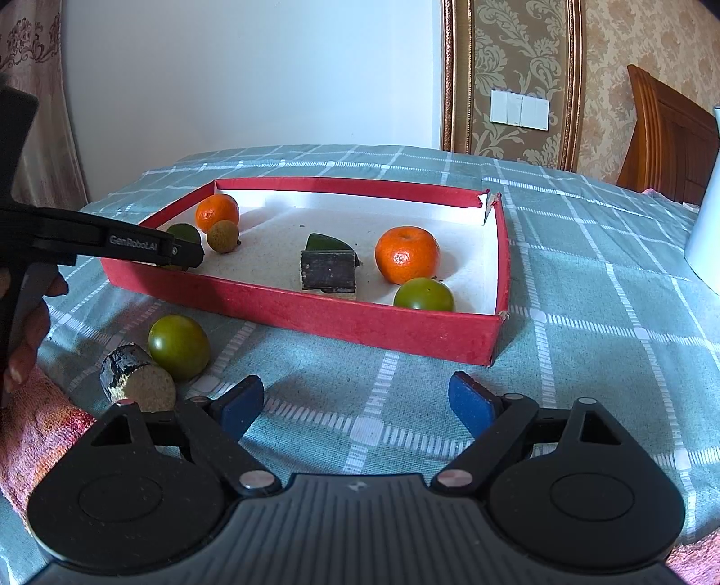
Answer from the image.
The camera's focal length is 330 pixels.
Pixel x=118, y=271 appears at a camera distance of 9 in.
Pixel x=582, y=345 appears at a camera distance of 7 in.
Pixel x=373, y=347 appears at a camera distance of 7 in.
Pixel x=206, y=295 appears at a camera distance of 8 in.
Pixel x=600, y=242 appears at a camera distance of 12 in.
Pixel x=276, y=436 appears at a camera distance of 6 in.
